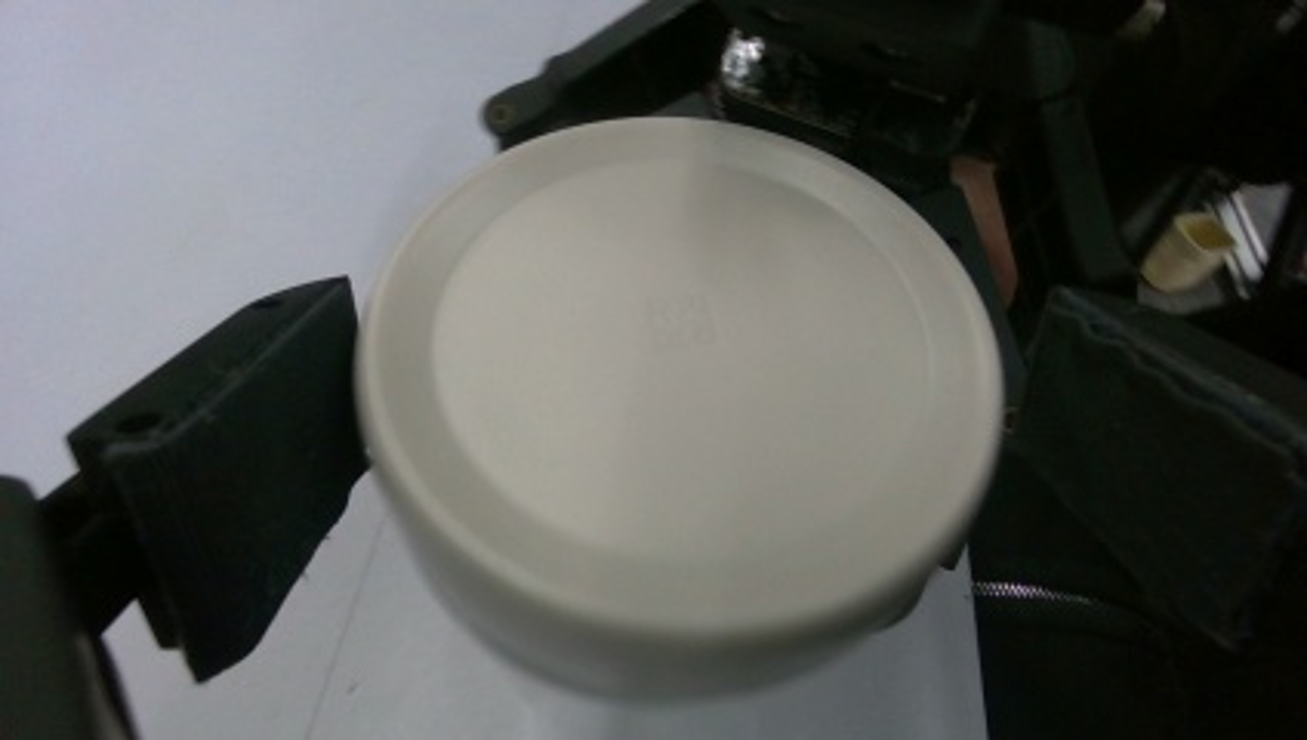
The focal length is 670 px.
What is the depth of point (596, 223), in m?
0.088
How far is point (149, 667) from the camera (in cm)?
20.1
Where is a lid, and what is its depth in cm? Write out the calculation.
Position in the image: (679, 359)
Endpoints: (362, 379), (997, 379)
Size in the image = 997 − 362 = 635 px
Physical size ≈ 7.2 cm
Depth = focal length × physical size / size in the image = 670 × 7.2 / 635 = 7.6 cm
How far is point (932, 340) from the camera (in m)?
0.080
